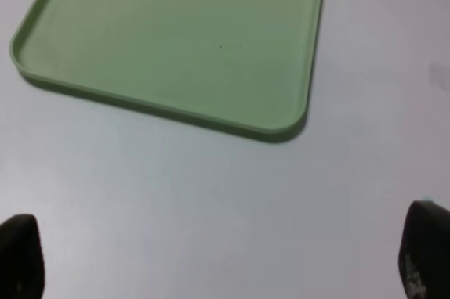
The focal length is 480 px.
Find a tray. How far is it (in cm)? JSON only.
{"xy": [293, 120], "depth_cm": 40.5}
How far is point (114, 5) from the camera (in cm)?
46.4
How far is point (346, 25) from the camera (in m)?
0.476
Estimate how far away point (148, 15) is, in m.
0.460
